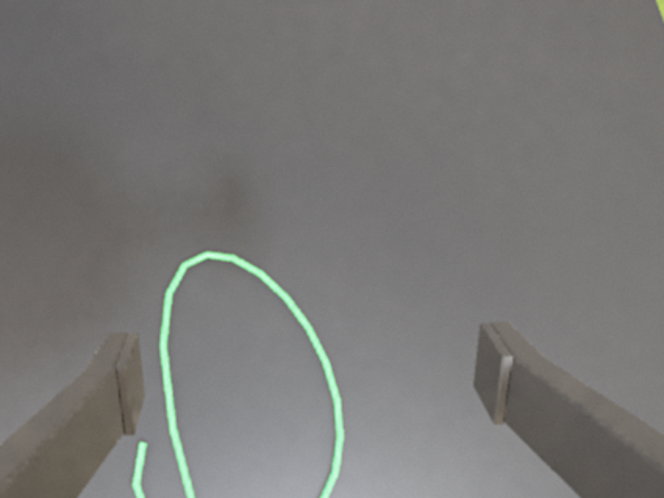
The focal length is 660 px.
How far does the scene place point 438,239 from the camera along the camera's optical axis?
373 millimetres

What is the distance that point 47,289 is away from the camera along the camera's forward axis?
12.54 inches

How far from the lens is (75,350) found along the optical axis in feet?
1.026

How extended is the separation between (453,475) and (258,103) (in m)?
0.225

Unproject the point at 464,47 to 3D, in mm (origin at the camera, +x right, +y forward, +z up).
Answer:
(81, 417, 124)

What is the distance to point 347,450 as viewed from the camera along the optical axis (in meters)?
0.328

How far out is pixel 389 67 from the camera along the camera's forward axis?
401 millimetres

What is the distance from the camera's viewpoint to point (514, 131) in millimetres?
406

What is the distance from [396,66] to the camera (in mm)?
402

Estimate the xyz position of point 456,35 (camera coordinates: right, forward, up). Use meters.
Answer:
(0.076, 0.419, 0.132)

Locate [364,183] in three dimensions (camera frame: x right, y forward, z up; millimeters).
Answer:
(18, 374, 37)

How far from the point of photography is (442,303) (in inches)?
14.27

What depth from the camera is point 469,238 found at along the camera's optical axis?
37.8cm
